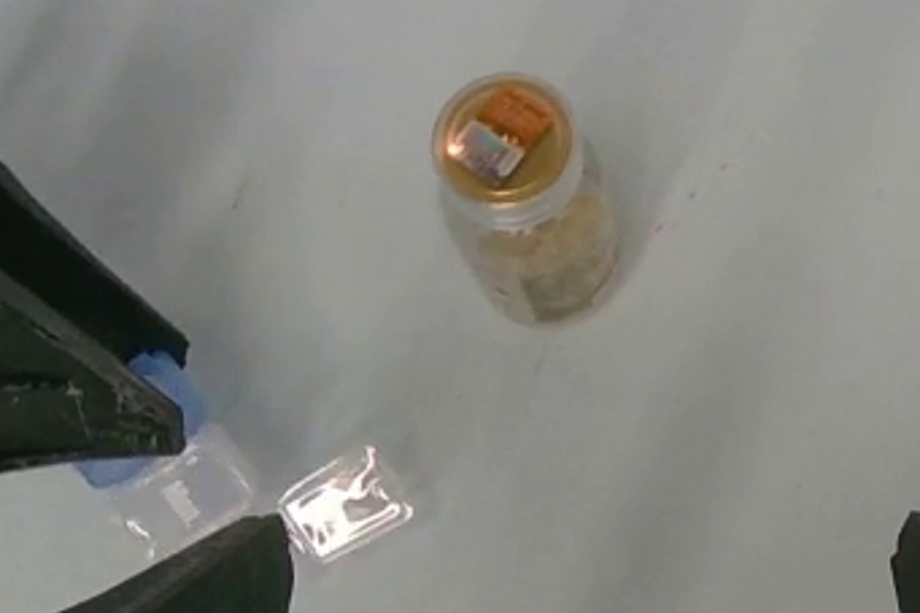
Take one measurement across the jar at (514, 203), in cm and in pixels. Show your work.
Physical size ≈ 4.3 cm
Endpoints: (452, 226), (596, 173)
Size in pixels = sqrt((596 - 452)^2 + (226 - 173)^2) = 153 px
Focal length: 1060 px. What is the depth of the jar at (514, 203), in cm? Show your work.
Distance = focal length * physical size / size in pixels = 1060 * 4.3 / 153 = 29.8 cm
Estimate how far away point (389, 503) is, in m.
0.358
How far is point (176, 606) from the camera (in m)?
0.111
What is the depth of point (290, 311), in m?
0.376
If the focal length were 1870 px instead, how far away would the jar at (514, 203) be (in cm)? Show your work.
Distance = focal length * physical size / size in pixels = 1870 * 4.3 / 153 = 52.6 cm
